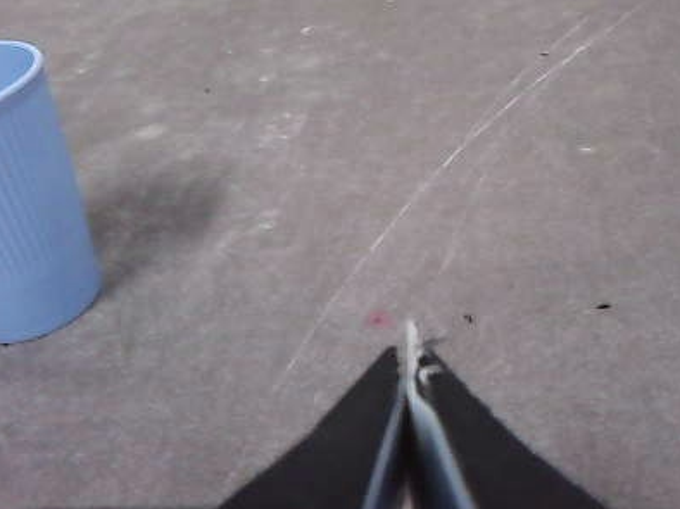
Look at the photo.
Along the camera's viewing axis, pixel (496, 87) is 45 cm out.
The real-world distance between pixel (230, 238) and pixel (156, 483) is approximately 13 cm.
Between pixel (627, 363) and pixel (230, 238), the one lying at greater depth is pixel (230, 238).
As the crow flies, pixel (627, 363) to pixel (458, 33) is 32 cm.
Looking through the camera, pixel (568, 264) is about 31 cm away.
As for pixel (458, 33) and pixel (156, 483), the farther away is pixel (458, 33).
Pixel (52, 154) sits 31 cm from the camera.
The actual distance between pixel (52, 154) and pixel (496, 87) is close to 25 cm.
